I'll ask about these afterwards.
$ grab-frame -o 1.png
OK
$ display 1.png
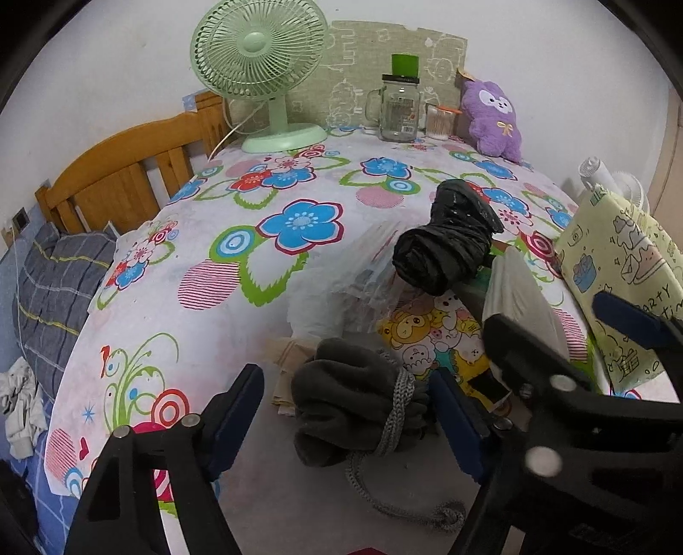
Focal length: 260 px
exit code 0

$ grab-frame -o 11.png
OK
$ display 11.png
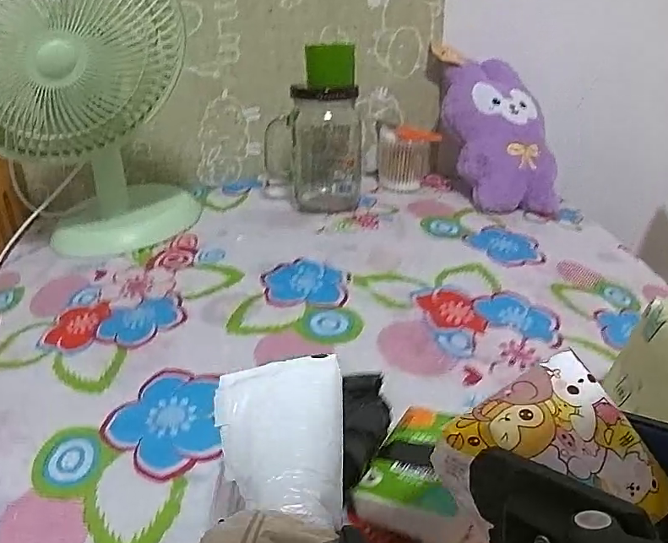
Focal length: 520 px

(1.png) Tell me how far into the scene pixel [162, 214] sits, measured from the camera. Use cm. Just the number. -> 28.0
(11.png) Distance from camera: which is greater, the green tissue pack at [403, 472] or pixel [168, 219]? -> pixel [168, 219]
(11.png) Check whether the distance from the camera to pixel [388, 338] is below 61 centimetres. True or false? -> True.
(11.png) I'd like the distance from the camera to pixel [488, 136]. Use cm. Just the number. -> 59.7
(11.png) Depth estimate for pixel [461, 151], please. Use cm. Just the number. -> 63.1
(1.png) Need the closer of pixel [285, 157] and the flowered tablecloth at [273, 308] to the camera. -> flowered tablecloth at [273, 308]
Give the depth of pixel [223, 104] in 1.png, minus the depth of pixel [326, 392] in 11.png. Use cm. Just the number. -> 29.2
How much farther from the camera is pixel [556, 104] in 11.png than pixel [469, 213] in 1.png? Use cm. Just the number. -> 55.5
